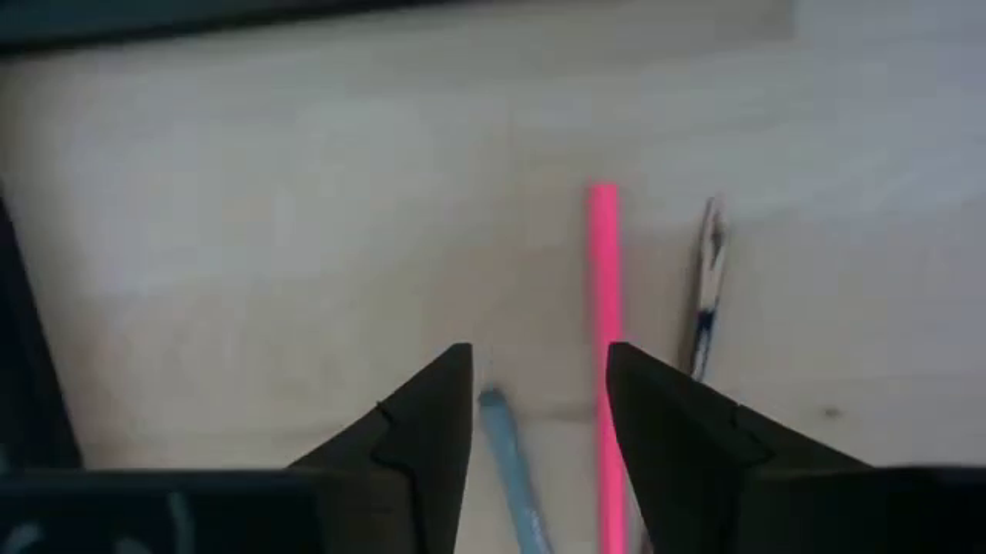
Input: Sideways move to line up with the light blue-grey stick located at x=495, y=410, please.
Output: Left: 11 millimetres.
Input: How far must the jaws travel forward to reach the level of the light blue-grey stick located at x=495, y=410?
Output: 28 millimetres.
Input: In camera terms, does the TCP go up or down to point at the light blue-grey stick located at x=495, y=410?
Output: Down.
